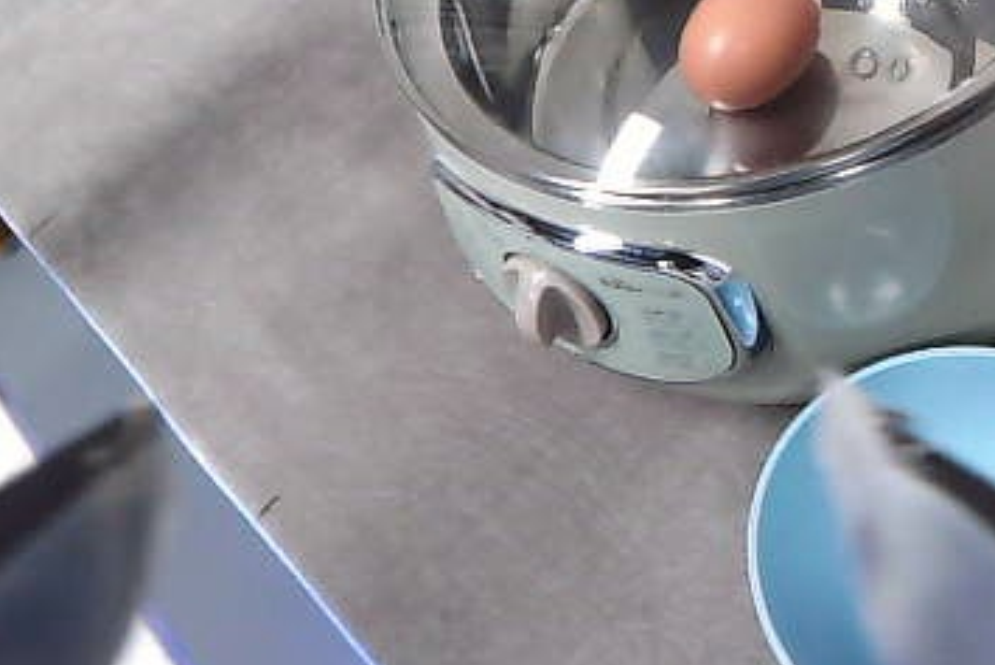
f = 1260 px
### Which way would a fan aimed from the knob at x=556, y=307 at the brown egg at x=755, y=23 push the air, right or left as seen by the camera?
A. left B. right
B

### If the brown egg at x=755, y=23 were in the middle of the frame, which direction, left or right, would the camera turn to put the knob there instead?
A. right B. left
B

